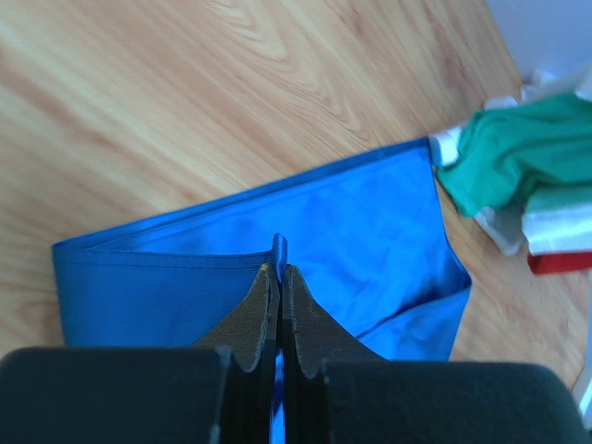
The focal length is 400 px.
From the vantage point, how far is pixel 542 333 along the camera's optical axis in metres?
0.63

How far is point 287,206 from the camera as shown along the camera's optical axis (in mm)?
272

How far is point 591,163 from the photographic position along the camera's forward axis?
409 mm

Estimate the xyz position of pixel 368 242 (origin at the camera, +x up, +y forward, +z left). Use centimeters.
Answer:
(-1.7, 33.4, -5.9)

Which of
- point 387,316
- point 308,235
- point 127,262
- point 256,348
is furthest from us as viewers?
point 387,316

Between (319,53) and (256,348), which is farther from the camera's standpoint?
(319,53)

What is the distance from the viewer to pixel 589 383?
731mm

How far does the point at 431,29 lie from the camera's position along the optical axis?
431mm

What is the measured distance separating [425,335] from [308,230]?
6.63 inches

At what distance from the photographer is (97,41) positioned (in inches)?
7.62

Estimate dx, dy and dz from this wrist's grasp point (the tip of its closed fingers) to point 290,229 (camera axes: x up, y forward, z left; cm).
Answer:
(1.5, 12.4, -0.2)

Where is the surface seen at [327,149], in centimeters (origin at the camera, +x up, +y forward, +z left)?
(5.5, 30.6, -2.4)

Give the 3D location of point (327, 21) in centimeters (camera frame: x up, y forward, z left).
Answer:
(15.6, 31.4, -2.4)

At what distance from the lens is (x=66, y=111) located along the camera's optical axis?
183 millimetres

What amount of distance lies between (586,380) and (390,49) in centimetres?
73.1

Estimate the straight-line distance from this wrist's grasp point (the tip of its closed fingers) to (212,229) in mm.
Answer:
92

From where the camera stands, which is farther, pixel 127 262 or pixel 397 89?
pixel 397 89

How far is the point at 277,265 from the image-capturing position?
0.467 ft

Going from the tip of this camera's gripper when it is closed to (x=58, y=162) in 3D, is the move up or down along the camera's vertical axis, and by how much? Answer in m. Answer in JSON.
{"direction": "up", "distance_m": 0.048}

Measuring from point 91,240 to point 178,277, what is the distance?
57 mm

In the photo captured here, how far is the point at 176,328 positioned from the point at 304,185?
152 millimetres

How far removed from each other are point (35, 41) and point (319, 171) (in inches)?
7.39

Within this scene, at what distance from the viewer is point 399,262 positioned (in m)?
0.36

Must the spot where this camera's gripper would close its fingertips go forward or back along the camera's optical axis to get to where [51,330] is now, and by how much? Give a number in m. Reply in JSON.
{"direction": "forward", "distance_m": 0.024}

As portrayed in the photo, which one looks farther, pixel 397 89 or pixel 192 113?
pixel 397 89

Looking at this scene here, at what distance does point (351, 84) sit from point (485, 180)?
22.1 cm

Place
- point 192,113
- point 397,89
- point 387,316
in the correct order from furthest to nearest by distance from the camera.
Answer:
point 397,89 → point 387,316 → point 192,113
